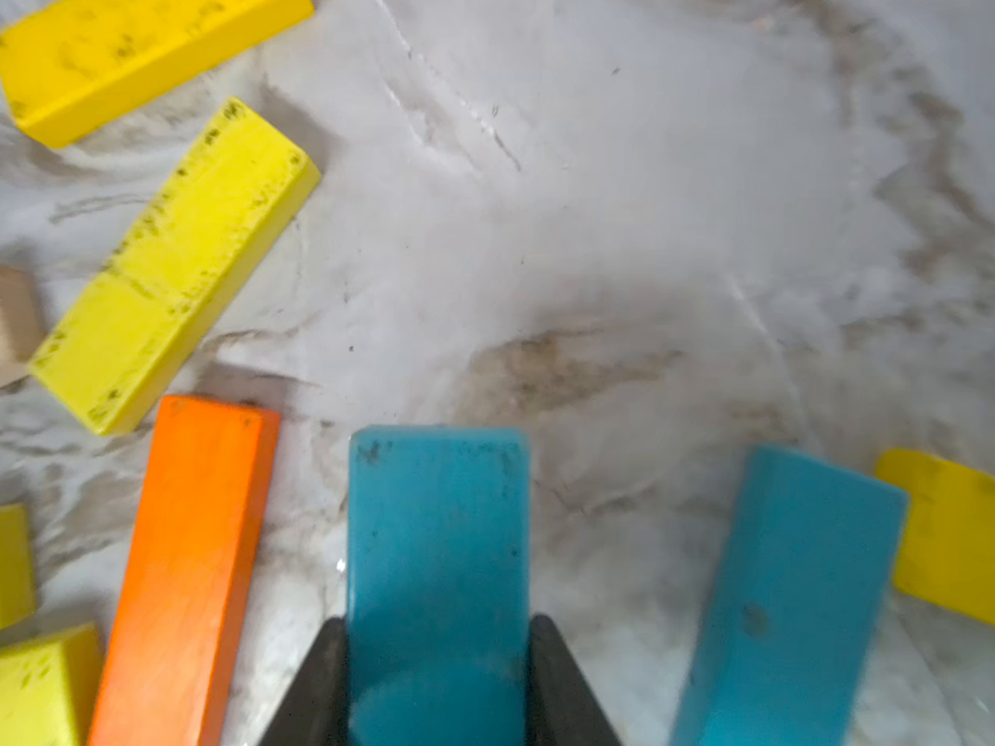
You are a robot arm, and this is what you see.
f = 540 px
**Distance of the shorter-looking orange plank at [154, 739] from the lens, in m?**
0.13

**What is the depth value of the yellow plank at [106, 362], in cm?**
14

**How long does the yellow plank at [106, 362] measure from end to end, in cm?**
9

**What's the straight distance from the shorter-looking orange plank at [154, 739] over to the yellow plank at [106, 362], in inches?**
4

